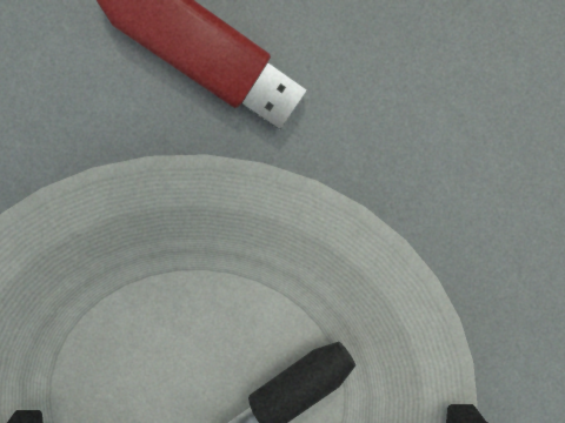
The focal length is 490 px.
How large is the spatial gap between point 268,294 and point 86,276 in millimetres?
50

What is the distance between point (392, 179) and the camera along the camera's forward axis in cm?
13.6

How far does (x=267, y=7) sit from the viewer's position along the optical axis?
0.399 feet

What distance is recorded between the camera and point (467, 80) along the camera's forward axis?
0.131 metres

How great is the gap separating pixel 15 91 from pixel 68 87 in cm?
1.4

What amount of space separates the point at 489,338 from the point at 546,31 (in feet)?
0.288

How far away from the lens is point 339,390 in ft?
0.482

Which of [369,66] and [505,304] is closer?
[369,66]

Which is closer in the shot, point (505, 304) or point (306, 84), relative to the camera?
point (306, 84)

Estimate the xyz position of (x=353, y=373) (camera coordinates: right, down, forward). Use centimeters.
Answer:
(2.1, 4.7, 14.4)

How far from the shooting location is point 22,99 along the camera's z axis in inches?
4.79

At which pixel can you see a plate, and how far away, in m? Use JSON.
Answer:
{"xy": [184, 303], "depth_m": 0.136}

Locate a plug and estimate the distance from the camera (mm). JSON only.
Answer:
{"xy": [299, 385], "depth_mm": 130}

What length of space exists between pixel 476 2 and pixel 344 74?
1.45 inches

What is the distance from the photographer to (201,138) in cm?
12.8

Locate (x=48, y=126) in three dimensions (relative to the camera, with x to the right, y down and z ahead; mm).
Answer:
(-62, -22, 124)

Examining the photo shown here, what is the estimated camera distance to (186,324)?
0.450 ft

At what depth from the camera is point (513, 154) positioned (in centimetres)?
13.7
